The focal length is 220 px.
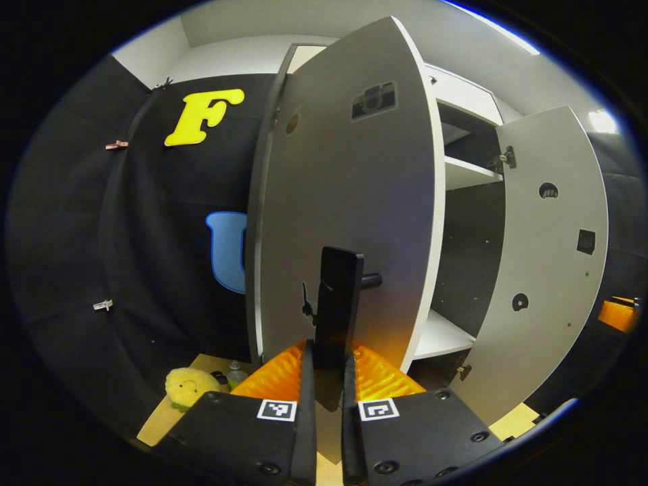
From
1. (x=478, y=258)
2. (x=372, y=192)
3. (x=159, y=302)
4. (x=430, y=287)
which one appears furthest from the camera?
(x=159, y=302)

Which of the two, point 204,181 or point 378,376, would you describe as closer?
point 378,376

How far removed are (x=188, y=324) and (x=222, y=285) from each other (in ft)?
0.765

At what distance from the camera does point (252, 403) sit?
59 millimetres

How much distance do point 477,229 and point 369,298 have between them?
1.299ft

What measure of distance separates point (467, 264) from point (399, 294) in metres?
0.398

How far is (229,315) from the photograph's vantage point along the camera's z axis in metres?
0.658

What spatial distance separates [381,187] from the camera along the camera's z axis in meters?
0.133

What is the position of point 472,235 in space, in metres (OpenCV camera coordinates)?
(0.332, -0.019, 0.403)

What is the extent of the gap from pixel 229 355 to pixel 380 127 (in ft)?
2.892

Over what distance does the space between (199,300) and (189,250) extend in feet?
0.645

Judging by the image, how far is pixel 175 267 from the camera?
0.602 meters

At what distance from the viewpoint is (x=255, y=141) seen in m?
0.631

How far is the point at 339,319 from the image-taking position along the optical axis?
112mm

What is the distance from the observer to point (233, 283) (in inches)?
25.84

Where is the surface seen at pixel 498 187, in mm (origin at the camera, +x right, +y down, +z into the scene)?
(347, -126, 315)

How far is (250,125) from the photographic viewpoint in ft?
2.035

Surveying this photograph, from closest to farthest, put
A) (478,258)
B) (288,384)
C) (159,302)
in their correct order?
(288,384) < (478,258) < (159,302)

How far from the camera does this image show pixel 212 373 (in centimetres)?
55.7

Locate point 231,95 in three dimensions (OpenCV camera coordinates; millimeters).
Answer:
(-351, -640, 582)

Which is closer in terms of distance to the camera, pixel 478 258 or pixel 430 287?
pixel 430 287

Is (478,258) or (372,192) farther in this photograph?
(478,258)

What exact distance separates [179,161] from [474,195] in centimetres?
87.0
